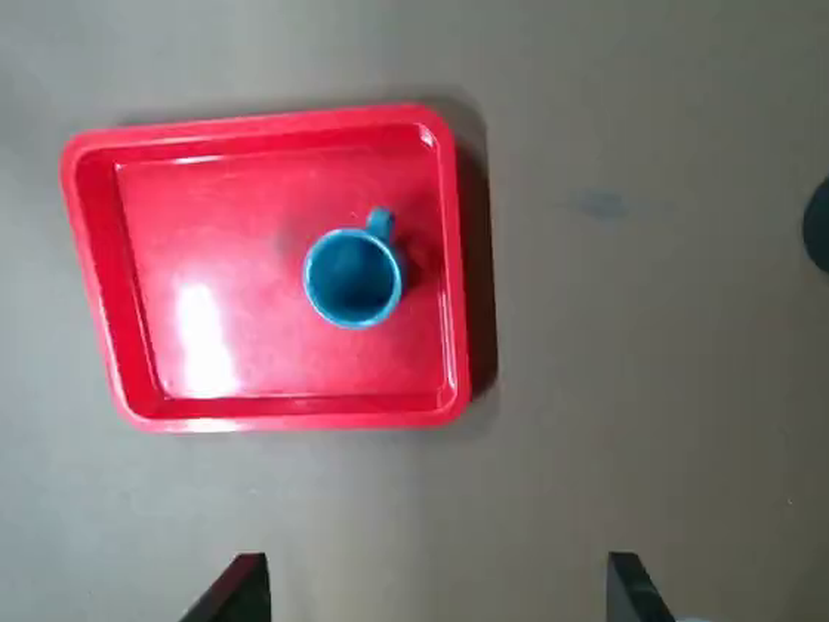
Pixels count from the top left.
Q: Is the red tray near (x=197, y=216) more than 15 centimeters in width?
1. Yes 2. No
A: 1
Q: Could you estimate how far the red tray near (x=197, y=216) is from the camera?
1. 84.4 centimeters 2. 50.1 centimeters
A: 2
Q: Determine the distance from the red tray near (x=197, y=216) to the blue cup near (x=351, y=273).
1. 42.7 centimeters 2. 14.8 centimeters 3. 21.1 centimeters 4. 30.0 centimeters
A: 2
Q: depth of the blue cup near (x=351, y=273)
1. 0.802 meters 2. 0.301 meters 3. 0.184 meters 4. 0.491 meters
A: 4
